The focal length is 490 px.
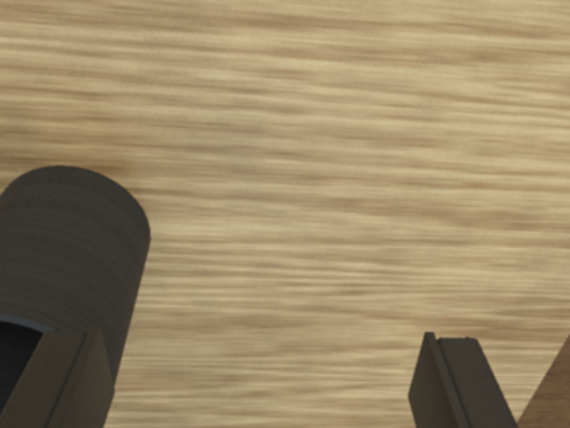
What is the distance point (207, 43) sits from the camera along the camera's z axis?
0.180m

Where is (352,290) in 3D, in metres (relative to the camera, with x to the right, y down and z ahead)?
(0.035, 0.039, 0.254)

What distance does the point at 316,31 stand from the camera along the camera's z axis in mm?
181

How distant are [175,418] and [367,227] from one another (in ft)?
0.574

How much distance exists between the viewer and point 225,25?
177 mm

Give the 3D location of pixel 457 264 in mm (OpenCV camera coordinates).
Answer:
(87, 26, 249)

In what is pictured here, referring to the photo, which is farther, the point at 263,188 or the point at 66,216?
the point at 263,188

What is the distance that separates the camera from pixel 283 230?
229mm

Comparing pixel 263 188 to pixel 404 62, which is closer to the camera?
pixel 404 62

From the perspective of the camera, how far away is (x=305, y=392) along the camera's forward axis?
0.298m

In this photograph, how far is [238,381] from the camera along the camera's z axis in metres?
0.287

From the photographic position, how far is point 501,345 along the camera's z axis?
287 mm

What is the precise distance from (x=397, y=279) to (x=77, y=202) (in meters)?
0.156

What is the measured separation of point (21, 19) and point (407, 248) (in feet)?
0.614

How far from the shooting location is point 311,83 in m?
0.192

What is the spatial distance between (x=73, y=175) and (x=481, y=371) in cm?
17.0
